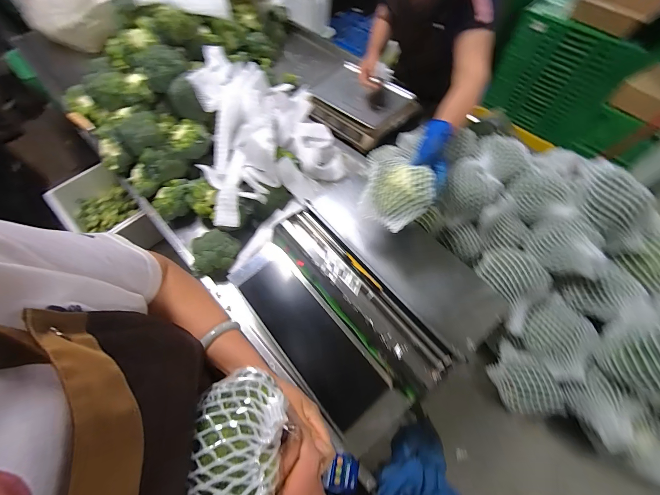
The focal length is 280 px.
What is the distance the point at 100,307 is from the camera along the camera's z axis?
0.789 ft

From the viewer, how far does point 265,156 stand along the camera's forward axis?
82.3 centimetres

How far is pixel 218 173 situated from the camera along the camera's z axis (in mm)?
814

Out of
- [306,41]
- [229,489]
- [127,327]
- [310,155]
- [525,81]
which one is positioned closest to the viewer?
[229,489]

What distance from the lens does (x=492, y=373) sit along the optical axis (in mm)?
591

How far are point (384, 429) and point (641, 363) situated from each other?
45.1 centimetres

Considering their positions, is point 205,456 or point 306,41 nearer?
point 205,456

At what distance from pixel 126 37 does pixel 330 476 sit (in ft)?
4.143

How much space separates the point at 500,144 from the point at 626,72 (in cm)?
118.8

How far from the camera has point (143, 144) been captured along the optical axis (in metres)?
0.789

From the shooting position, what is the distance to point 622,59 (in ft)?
4.006

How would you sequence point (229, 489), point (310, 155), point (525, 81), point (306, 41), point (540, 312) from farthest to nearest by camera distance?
point (525, 81) > point (306, 41) > point (310, 155) > point (540, 312) > point (229, 489)

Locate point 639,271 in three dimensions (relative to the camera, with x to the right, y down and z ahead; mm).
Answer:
(626, 48, 565)

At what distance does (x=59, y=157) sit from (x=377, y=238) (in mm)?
2300

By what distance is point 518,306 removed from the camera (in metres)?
0.586

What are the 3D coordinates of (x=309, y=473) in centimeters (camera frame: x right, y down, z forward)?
(-1.8, 20.3, 25.1)

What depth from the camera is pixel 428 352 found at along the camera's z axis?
0.551 metres

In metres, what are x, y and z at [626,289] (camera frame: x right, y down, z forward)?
(0.561, 0.080, 0.528)

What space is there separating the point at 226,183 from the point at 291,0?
1937 mm

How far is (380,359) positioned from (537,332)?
33.0cm

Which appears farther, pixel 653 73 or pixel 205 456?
pixel 653 73

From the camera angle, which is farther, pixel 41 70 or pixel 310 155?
pixel 41 70

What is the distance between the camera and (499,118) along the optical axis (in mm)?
1662
